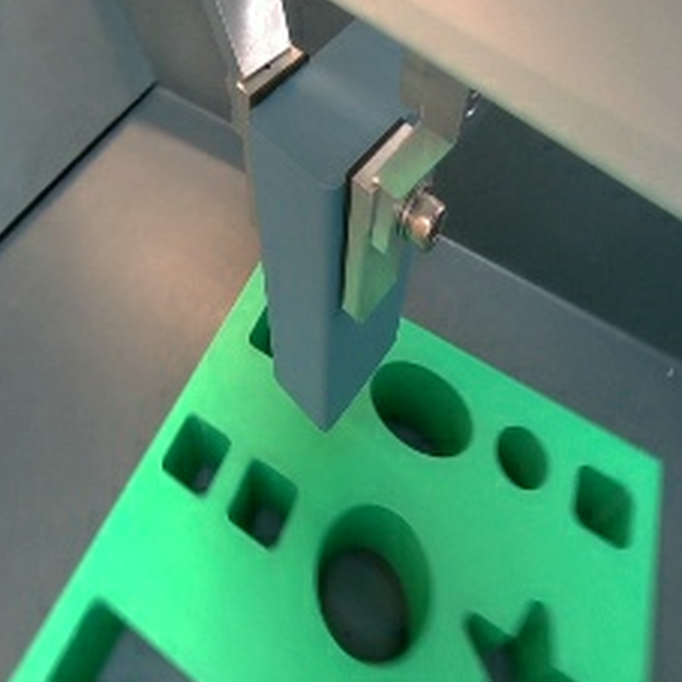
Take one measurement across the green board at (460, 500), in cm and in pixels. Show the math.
Actual span ≈ 25.8 cm
Opposite edges: (121, 500), (656, 500)
Span in the image = 656 − 121 = 535 px
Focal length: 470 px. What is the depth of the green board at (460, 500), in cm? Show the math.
Distance = focal length × actual span ÷ span in the image = 470 × 25.8 ÷ 535 = 22.7 cm
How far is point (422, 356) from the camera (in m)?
0.260
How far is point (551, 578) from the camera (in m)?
0.210
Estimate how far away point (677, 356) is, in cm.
31.8
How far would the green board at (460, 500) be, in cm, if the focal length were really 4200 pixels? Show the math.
Distance = focal length × actual span ÷ span in the image = 4200 × 25.8 ÷ 535 = 202.5 cm
